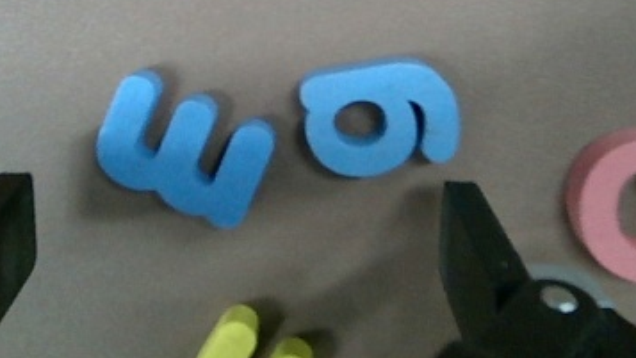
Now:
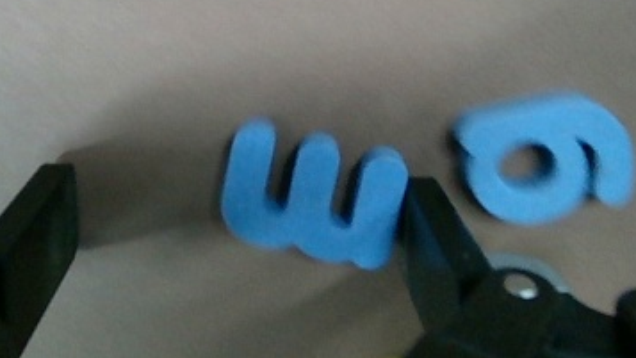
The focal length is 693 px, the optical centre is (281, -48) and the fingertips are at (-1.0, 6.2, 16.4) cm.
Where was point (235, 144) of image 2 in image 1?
[119, 89]
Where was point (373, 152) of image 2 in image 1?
[243, 122]
